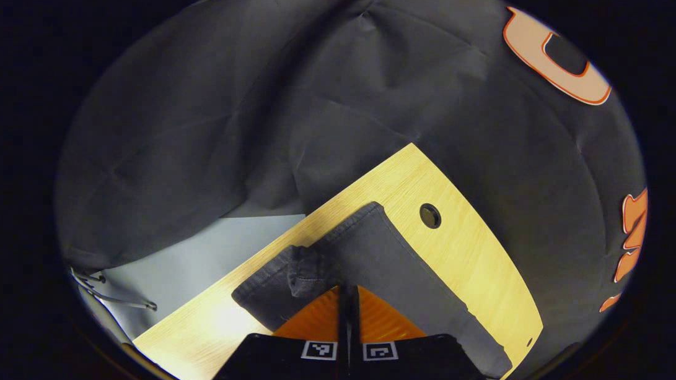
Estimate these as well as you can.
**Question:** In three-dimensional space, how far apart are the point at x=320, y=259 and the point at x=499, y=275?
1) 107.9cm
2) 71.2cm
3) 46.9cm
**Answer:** 3)

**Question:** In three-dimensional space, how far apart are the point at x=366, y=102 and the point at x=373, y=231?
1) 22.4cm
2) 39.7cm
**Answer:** 2)

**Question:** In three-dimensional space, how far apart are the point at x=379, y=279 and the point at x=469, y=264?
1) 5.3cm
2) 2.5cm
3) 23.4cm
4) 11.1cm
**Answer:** 3)

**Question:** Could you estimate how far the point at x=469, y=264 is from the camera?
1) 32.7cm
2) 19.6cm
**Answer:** 1)

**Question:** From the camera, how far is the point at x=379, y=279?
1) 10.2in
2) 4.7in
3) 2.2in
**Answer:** 1)

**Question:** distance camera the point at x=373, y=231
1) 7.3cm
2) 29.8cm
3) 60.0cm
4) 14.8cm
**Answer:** 2)

